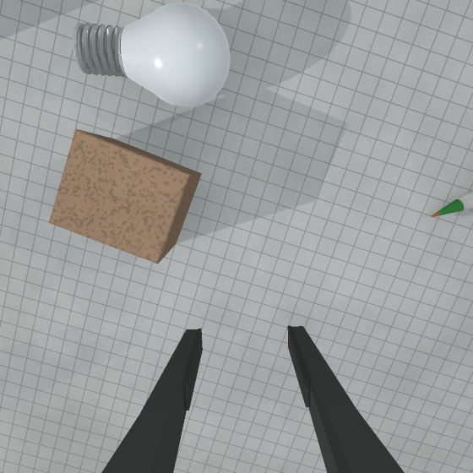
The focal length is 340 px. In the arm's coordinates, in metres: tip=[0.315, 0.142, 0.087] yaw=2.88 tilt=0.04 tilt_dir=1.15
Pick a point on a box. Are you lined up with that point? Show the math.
Box: at (123, 196)
Spot straight below the gripper: (243, 276)
Error right in the picture ≈ -0.061 m
Error up in the picture ≈ 0.063 m
Picture right, in the arm's axes = (cos(yaw), sin(yaw)) = (cos(2.88), sin(2.88)) = (-0.966, 0.259)
Picture up, in the arm's axes = (-sin(yaw), cos(yaw)) = (-0.259, -0.966)
Move = error right · picture right + error up · picture up = -0.061 · (-0.966, 0.259) + 0.063 · (-0.259, -0.966) = (0.043, -0.077) m
New position = tip + move = (0.315, 0.142) + (0.043, -0.077) = (0.358, 0.065) m
Length of the move = √(0.043² + (-0.077)²) = 0.088 m
Lined up (within 0.02 m)? 0.088 ≥ 0.02, so no
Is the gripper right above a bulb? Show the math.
Bulb: at (160, 53)
Spot straight below the gripper: (243, 276)
Error right in the picture ≈ -0.036 m
Error up in the picture ≈ 0.132 m
Picture right, in the arm's axes = (cos(yaw), sin(yaw)) = (cos(2.88), sin(2.88)) = (-0.966, 0.259)
Picture up, in the arm's axes = (-sin(yaw), cos(yaw)) = (-0.259, -0.966)
Move = error right · picture right + error up · picture up = -0.036 · (-0.966, 0.259) + 0.132 · (-0.259, -0.966) = (0.001, -0.137) m
New position = tip + move = (0.315, 0.142) + (0.001, -0.137) = (0.316, 0.005) m
Length of the move = √(0.001² + (-0.137)²) = 0.137 m
Lined up (within 0.02 m)? 0.137 ≥ 0.02, so no
